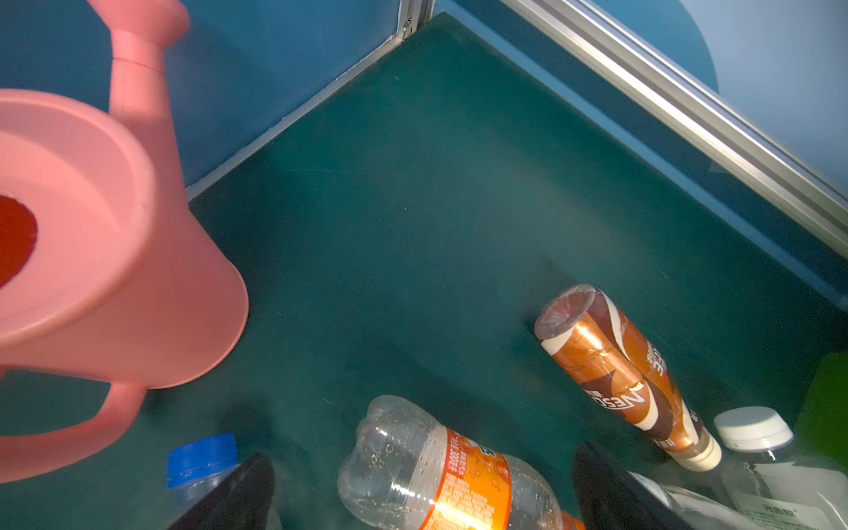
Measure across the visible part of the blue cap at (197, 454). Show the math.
Physical size ≈ 1.7 cm
Edge pixels: (194, 442), (205, 476)
Size in pixels = √((205 - 194)² + (476 - 442)²) = 36 px
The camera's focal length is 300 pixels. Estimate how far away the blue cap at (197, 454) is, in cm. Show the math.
Distance = focal length × physical size / size in pixels = 300 × 1.7 / 36 = 14.2 cm
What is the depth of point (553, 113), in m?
0.361
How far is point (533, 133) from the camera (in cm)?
34.3
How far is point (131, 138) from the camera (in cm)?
11.3
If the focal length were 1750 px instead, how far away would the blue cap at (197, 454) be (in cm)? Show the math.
Distance = focal length × physical size / size in pixels = 1750 × 1.7 / 36 = 82.6 cm
